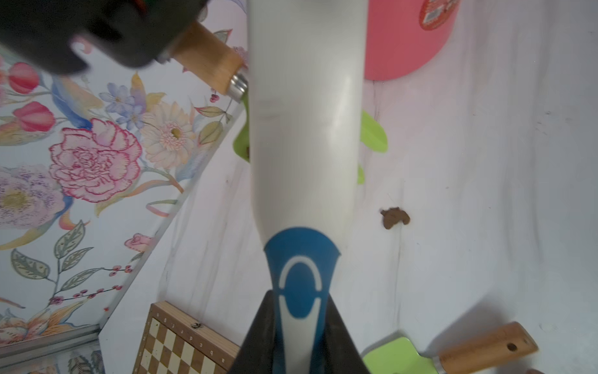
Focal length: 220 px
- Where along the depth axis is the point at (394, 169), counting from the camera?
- Approx. 30.1 centimeters.
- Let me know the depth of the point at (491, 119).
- Approx. 26.2 centimeters.
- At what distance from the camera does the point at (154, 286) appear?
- Approx. 48.7 centimeters.
